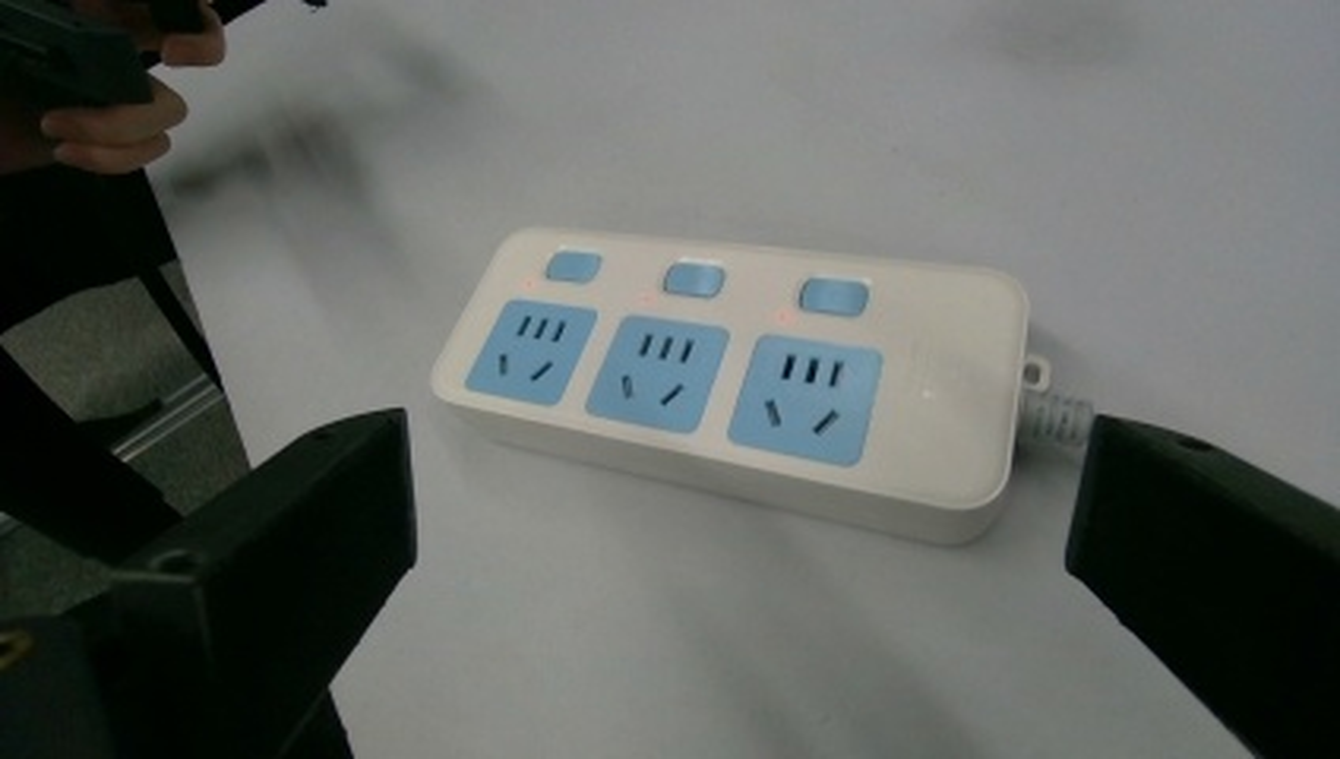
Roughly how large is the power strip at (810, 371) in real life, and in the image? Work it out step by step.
Real size ≈ 16.5 cm
Opposite edges: (475, 294), (1020, 420)
Apparent size = √((1020 - 475)² + (420 - 294)²) = 559 px
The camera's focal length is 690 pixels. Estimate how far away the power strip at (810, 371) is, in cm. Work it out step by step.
Distance = focal length · real size / apparent size = 690 · 16.5 / 559 = 20.4 cm
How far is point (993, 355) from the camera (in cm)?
17.1
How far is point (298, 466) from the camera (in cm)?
7.6
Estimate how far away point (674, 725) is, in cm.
17.3
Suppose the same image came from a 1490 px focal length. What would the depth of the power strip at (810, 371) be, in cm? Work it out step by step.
Distance = focal length · real size / apparent size = 1490 · 16.5 / 559 = 44.0 cm
